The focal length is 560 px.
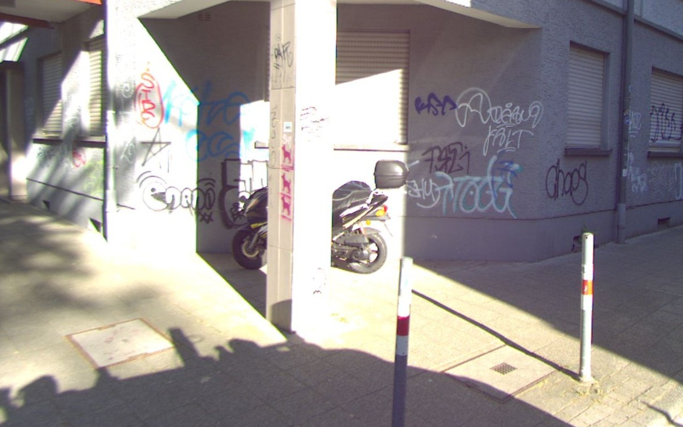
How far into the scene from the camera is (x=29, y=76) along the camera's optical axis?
1136cm

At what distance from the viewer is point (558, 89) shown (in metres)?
6.65

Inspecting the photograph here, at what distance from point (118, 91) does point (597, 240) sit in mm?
6749

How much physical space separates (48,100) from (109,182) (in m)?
4.24

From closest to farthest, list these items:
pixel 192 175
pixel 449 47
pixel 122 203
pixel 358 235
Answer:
pixel 358 235 < pixel 449 47 < pixel 192 175 < pixel 122 203

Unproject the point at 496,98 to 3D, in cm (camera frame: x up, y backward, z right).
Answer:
(134, -651, 188)

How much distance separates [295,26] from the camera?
427cm

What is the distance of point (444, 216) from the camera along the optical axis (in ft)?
22.2

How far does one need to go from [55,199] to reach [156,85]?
175 inches

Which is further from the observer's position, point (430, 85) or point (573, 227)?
point (573, 227)

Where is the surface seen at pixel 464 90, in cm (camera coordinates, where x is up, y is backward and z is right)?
(142, -655, 150)

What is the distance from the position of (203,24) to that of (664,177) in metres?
7.71

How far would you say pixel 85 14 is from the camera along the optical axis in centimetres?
852

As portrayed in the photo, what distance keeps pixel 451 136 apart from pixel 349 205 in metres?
1.67

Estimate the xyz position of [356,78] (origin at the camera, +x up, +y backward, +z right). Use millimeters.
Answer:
(1602, -6798, 203)

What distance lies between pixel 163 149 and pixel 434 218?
341cm

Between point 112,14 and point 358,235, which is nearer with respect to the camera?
point 358,235

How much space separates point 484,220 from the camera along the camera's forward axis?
6747mm

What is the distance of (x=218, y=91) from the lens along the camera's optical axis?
6923 millimetres

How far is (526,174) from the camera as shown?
21.6 feet

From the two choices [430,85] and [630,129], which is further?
[630,129]

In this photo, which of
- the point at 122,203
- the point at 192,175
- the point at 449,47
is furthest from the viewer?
the point at 122,203

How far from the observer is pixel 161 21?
6910 mm
